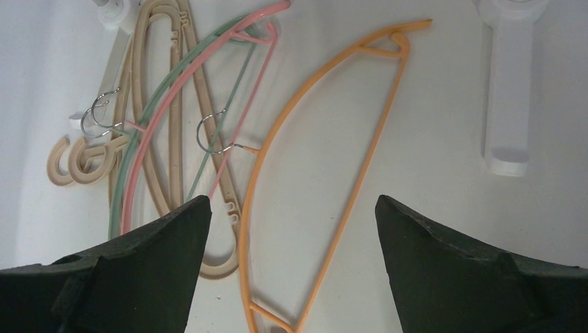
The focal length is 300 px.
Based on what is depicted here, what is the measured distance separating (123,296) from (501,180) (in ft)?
1.029

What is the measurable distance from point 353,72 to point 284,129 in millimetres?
102

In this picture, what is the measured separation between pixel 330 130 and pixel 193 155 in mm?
175

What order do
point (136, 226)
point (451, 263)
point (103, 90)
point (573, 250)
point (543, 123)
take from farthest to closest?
point (103, 90) > point (136, 226) > point (543, 123) > point (573, 250) > point (451, 263)

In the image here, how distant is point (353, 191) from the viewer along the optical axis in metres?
0.312

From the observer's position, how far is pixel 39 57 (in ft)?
1.644

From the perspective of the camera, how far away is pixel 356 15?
357 mm

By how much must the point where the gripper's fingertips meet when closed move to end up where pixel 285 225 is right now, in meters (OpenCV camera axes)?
(-0.011, 0.047, 0.176)

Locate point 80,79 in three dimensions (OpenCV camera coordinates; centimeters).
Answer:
(-33.9, -13.7, 46.3)

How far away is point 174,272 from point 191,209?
0.026 m

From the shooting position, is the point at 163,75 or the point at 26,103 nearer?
the point at 163,75

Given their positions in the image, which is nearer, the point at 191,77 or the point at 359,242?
the point at 359,242

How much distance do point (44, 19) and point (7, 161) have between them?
25.7 cm

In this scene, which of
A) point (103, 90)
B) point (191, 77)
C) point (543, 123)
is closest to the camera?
point (543, 123)

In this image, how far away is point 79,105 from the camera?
0.440 meters

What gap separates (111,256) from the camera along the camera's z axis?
76 millimetres

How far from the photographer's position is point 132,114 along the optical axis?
0.412m

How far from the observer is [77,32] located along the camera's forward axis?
48.8cm

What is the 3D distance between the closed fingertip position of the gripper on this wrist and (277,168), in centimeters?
19.5

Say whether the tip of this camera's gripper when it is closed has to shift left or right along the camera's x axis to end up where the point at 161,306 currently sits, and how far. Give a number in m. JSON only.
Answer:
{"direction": "left", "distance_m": 0.041}

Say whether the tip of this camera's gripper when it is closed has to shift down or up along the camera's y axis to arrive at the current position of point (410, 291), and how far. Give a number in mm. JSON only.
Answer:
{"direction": "down", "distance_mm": 27}

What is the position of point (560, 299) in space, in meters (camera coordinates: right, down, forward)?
(0.044, 0.022, 0.049)

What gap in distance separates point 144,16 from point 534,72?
0.501 metres

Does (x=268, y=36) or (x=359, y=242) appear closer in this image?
(x=359, y=242)

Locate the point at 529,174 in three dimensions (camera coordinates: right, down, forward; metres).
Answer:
(0.215, 0.007, 0.273)

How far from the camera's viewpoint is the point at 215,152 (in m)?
0.363

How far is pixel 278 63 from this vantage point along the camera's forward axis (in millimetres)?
372
